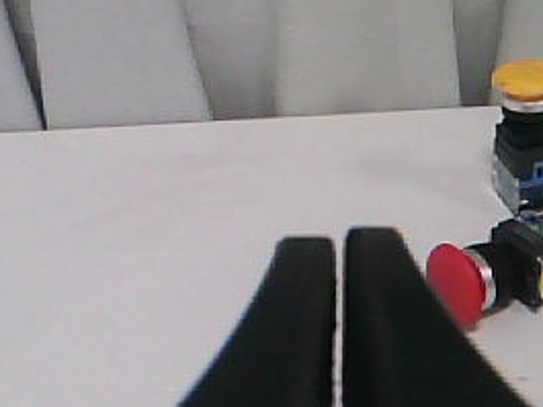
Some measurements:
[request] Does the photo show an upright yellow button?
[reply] yes
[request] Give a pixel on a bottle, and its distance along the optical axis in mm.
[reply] not in the image
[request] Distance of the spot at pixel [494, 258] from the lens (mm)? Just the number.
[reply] 460
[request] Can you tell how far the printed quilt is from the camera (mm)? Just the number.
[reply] not found
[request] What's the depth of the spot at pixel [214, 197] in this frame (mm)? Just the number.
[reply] 602
